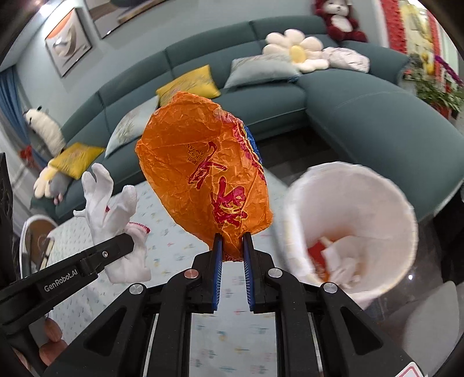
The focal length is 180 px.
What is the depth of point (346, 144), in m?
0.534
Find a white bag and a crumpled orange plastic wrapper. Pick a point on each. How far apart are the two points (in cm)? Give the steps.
White bag: at (351, 229), depth ~ 37.8 cm
Crumpled orange plastic wrapper: at (203, 171), depth ~ 11.5 cm
Gap across the image ~ 33.2 cm
Depth gap = 37.8 - 11.5 = 26.3 cm
Straight-line distance = sqrt(gap across the image**2 + depth gap**2) = sqrt(33.2**2 + 26.3**2) = 42.4 cm
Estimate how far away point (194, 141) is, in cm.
11.8
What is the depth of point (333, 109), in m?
0.592
